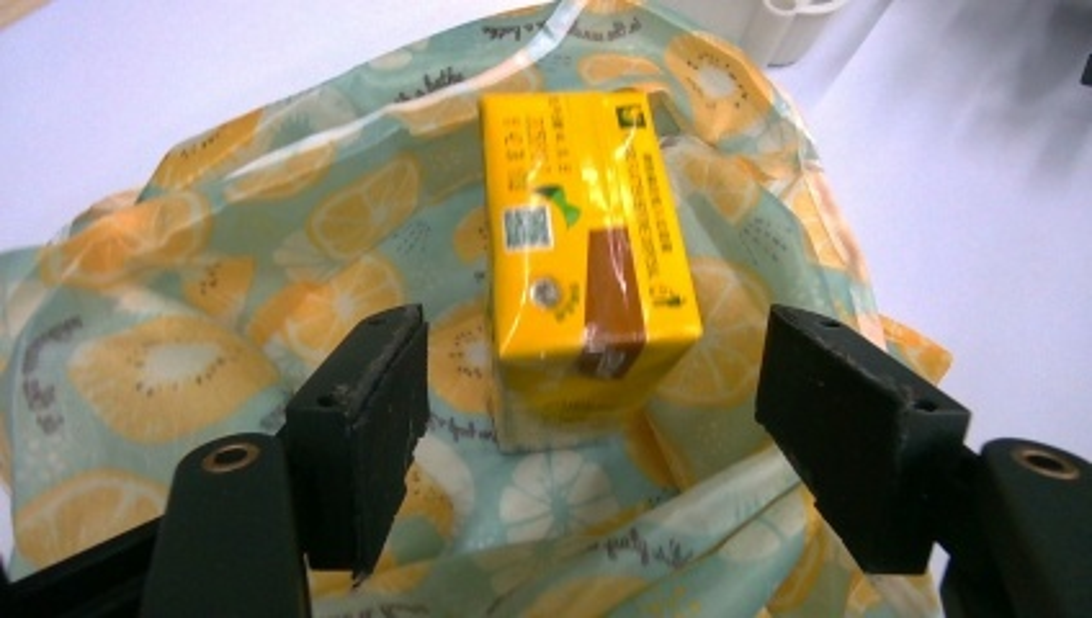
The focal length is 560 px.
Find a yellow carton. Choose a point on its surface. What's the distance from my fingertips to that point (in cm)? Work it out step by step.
Where the fingertips would meet: at (596, 341), depth ≈ 11.2 cm
Yellow carton: at (585, 258), depth ≈ 11.0 cm
Ahead = object depth - fingertip depth = 11.0 - 11.2 = -0.2 cm
Right of the fingertips ≈ -0.2 cm
Down from the fingertips ≈ -1.6 cm
Total distance = √(ahead² + right² + down²) = √((-0.2)² + (-0.2)² + (-1.6)²) = 1.6 cm
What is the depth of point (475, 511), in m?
0.188
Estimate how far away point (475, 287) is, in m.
0.218
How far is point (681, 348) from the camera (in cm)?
10.9
